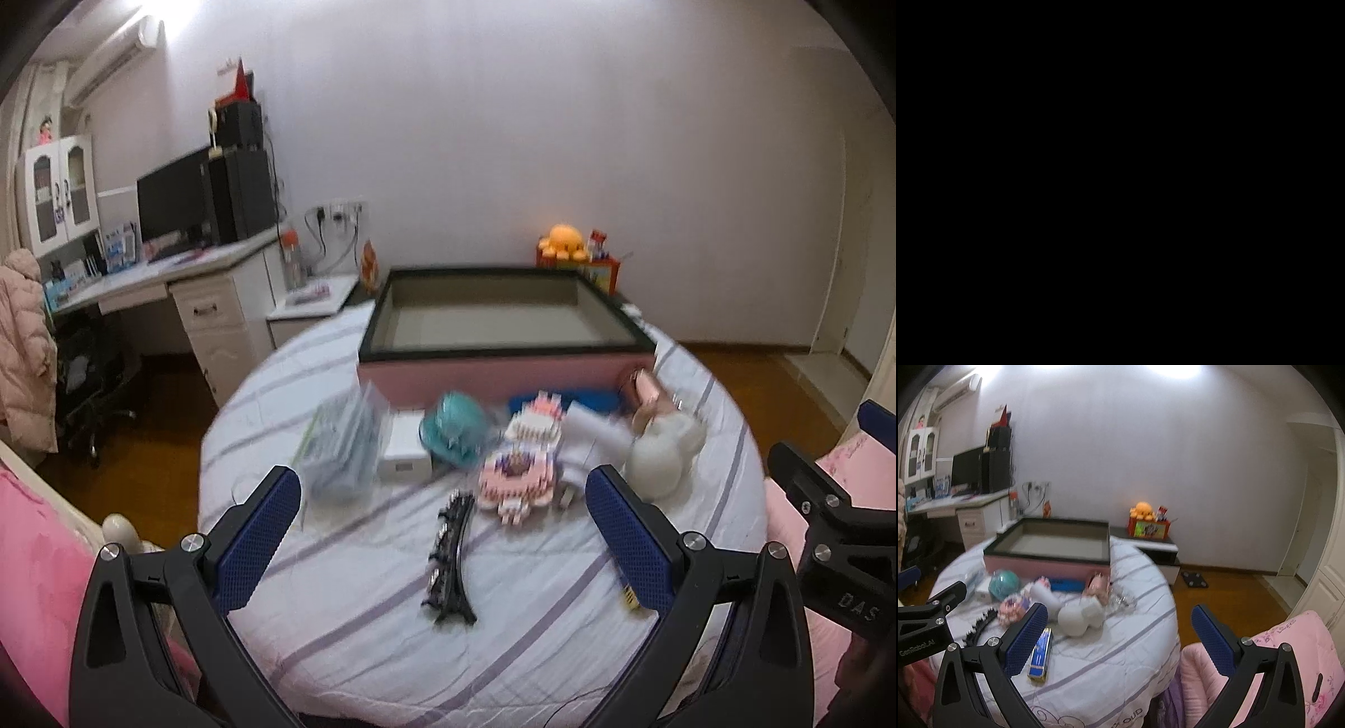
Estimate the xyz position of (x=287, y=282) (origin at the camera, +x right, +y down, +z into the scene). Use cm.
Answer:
(-65.2, -36.5, 136.5)

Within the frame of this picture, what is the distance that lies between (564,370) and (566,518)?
0.13 meters

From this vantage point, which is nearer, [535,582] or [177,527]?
[535,582]

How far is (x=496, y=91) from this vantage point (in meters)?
1.05

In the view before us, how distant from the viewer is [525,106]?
107.8 centimetres

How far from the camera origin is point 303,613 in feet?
0.50

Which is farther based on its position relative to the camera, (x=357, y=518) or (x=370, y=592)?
(x=357, y=518)

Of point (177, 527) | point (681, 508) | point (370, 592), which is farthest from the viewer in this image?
point (177, 527)

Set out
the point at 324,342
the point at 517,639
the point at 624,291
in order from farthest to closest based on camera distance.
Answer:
the point at 624,291
the point at 324,342
the point at 517,639

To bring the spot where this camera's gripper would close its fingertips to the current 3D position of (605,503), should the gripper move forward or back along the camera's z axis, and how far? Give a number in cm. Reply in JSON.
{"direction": "back", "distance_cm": 3.9}

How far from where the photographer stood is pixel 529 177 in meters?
1.25

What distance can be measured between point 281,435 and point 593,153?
1554mm

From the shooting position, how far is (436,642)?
0.14 meters

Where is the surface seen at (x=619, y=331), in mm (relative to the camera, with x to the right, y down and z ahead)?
(197, -39, 339)

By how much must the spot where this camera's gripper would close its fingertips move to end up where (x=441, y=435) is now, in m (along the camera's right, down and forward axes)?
(0.002, 0.013, 0.108)

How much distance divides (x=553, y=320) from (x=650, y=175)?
4.536ft

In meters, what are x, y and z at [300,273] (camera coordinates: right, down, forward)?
(-0.598, -0.409, 1.363)

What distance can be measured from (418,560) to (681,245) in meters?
1.86

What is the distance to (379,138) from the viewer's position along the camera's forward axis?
1.17 metres

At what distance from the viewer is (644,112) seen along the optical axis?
3.360 feet

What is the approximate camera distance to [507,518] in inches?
7.73

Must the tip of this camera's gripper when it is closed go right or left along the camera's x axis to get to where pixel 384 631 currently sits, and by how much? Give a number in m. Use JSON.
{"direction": "left", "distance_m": 0.029}

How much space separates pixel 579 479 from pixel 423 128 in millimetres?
1409

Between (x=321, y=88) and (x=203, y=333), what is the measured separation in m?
1.10

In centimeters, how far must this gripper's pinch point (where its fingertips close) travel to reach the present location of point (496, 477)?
10.0

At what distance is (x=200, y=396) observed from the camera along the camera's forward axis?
4.868 feet

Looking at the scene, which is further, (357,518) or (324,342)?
(324,342)
